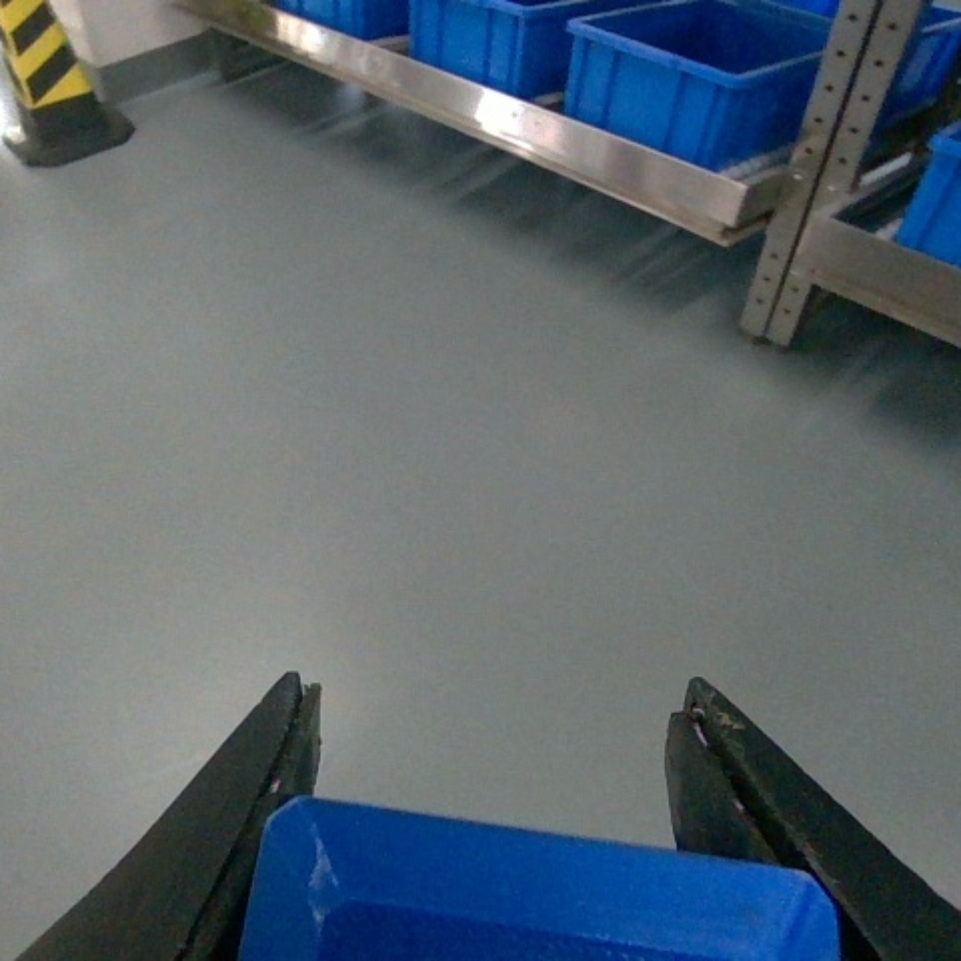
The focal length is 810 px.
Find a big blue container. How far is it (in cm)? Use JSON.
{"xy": [357, 881], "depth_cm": 6.5}
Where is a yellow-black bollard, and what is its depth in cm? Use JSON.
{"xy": [49, 101], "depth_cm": 220.1}
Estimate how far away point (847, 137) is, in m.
1.271
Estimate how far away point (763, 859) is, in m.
0.067
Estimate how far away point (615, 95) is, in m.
1.424
